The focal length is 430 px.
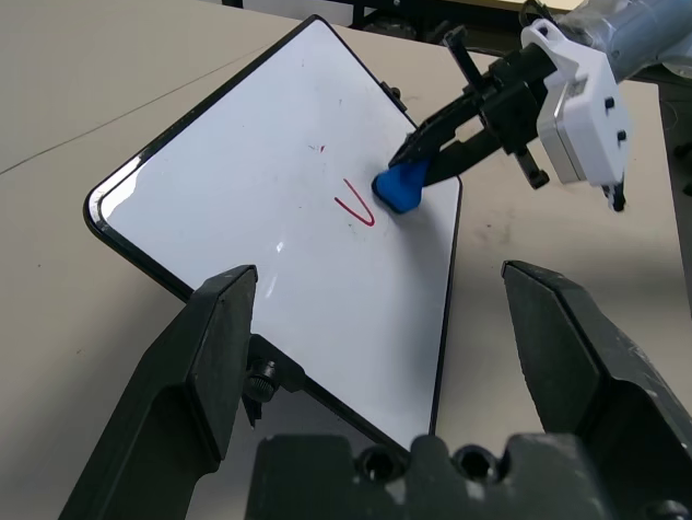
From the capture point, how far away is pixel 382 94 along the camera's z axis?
381 millimetres

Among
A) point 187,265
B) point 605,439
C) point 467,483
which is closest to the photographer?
point 467,483

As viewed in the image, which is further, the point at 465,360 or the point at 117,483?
the point at 465,360

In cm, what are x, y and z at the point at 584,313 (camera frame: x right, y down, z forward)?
(4.8, 1.1, 8.7)

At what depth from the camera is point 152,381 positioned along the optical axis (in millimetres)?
77

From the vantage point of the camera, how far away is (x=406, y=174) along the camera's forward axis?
1.003 feet

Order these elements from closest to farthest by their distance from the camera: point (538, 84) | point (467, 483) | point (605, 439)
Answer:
point (467, 483)
point (605, 439)
point (538, 84)

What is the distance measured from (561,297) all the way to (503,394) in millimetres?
195

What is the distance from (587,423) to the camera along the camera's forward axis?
0.078 meters

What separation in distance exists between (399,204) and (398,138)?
89 millimetres

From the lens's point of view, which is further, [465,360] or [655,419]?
[465,360]

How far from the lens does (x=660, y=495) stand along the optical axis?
66 mm

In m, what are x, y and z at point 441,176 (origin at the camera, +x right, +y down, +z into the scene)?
(0.068, -0.060, 0.310)

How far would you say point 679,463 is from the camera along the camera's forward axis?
0.062 meters

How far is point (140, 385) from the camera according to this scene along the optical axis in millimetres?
76

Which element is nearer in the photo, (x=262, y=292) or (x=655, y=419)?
(x=655, y=419)

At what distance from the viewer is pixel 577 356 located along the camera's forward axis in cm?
8.1

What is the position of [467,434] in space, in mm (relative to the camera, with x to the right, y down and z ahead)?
(69, 99, 243)

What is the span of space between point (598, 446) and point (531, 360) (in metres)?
0.025

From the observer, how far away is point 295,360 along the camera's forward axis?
0.648 ft

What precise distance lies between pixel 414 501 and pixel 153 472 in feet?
0.147

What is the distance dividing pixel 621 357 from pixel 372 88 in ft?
1.118

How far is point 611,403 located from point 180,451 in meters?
0.078
